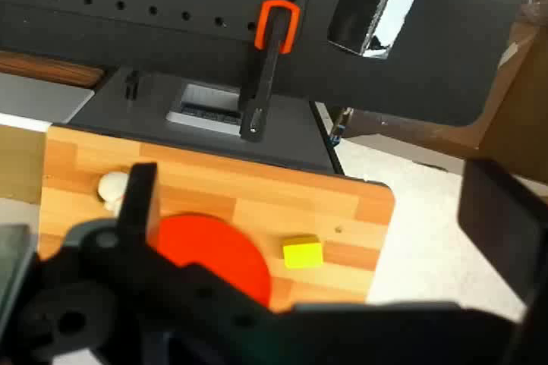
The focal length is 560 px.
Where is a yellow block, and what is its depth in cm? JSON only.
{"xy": [300, 247], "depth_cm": 60.4}
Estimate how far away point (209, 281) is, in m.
0.095
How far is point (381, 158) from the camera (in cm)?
121.2
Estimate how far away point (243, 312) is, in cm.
8.7
